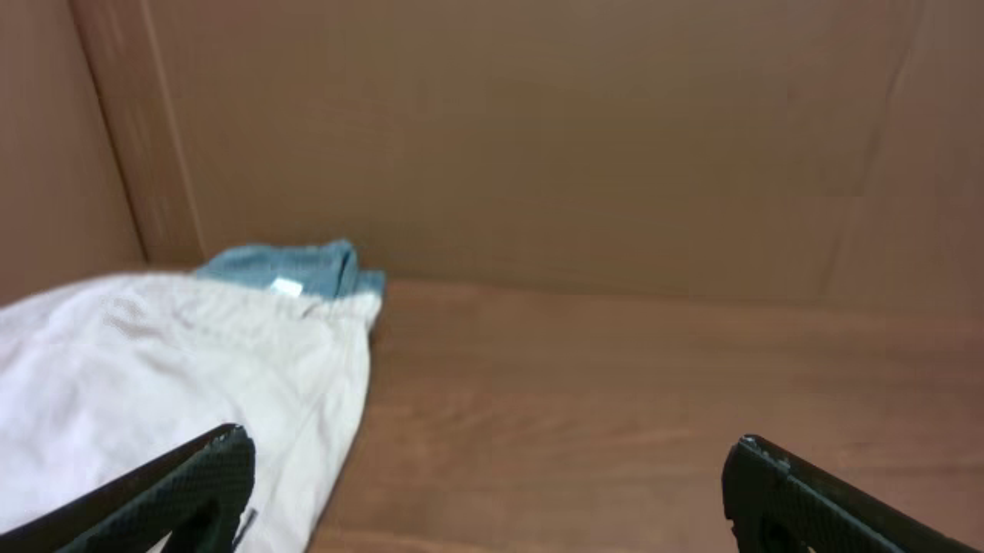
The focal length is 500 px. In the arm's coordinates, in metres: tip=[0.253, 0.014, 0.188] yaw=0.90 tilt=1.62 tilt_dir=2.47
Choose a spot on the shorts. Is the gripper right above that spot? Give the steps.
Shorts: at (139, 384)
Where the gripper would land: below the picture
Offset right in the picture ≈ -0.252 m
Offset up in the picture ≈ 0.228 m
Picture right, in the arm's axes = (cos(yaw), sin(yaw)) = (cos(0.90), sin(0.90)) = (0.622, 0.783)
Picture up, in the arm's axes = (-sin(yaw), cos(yaw)) = (-0.783, 0.622)
Move = offset right × picture right + offset up × picture up = -0.252 × (0.622, 0.783) + 0.228 × (-0.783, 0.622) = (-0.335, -0.056) m
Target = tip + move = (0.253, 0.014) + (-0.335, -0.056) = (-0.082, -0.042) m
Length of the move = √((-0.335)² + (-0.056)²) = 0.340 m
Lined up (within 0.02 m)? 0.340 ≥ 0.02, so no
